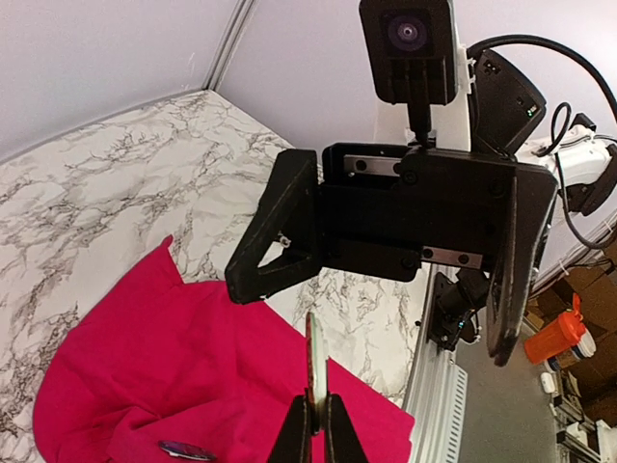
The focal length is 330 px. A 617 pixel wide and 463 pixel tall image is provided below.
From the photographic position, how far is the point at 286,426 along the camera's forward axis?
0.238ft

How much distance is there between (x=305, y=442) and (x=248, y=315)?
1.147 feet

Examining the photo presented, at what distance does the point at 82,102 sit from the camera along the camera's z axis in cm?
44.9

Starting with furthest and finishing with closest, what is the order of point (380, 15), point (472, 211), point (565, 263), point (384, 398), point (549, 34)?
1. point (565, 263)
2. point (549, 34)
3. point (384, 398)
4. point (472, 211)
5. point (380, 15)

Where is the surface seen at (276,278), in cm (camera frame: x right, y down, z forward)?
(-1.6, 1.7, 13.4)

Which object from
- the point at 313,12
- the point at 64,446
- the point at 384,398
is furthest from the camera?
the point at 313,12

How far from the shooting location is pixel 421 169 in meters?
0.14

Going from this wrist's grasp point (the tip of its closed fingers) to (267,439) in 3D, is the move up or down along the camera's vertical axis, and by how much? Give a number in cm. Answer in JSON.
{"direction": "down", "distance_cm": 16.7}

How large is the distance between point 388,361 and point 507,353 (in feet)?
1.43

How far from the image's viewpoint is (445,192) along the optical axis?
0.14 meters

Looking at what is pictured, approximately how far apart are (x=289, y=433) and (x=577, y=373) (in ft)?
10.98

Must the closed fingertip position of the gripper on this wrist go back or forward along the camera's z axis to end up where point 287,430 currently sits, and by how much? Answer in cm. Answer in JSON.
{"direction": "back", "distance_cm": 2.2}

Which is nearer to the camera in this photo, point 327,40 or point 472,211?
point 472,211

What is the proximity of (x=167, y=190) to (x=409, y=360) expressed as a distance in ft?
1.56

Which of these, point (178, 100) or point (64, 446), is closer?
point (64, 446)

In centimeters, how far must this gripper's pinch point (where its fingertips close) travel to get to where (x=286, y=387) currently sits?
28.9

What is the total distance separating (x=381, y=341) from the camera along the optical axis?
1.617ft

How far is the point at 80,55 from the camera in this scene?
0.38m

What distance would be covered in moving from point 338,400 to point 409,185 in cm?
9.6

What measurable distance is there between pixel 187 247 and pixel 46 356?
0.24 meters

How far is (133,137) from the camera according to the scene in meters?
0.51

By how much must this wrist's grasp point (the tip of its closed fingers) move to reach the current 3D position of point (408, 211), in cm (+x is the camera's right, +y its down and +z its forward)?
(4.4, -6.6, 5.9)

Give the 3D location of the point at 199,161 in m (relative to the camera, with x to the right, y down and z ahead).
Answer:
(-0.211, -0.139, 0.559)

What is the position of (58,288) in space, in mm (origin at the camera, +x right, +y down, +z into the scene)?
(-297, 59, 294)

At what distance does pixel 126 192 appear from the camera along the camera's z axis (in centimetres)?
43.3

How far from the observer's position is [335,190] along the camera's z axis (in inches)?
6.53
